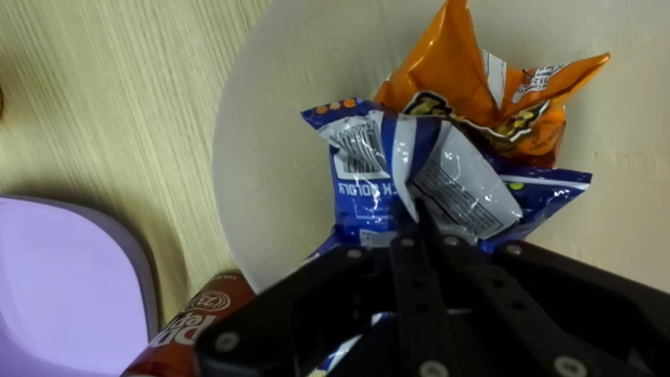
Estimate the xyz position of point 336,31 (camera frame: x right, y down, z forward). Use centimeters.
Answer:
(-0.1, -9.0, 22.5)

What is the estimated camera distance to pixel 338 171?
157 millimetres

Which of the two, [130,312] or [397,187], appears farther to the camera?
[130,312]

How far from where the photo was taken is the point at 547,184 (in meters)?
0.154

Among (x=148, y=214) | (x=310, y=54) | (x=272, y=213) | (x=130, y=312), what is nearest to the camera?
(x=272, y=213)

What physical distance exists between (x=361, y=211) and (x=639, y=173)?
172mm

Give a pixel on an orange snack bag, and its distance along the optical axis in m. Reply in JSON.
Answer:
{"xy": [445, 68], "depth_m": 0.171}

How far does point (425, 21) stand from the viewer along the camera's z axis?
21.5 cm

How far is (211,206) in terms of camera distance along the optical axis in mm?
274

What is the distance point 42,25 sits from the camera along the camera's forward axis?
25.7 cm

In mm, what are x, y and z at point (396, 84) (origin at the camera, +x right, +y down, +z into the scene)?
(28, -48, 185)

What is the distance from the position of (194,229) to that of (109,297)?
0.104m

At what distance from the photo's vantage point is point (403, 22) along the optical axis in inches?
8.56

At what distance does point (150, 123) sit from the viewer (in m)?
0.264

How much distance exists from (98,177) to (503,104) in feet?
0.913

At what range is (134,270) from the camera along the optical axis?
0.866 ft

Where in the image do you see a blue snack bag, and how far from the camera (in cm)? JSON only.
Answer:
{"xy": [361, 194], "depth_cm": 15.5}

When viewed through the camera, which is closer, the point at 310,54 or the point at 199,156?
the point at 310,54

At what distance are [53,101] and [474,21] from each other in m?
0.286
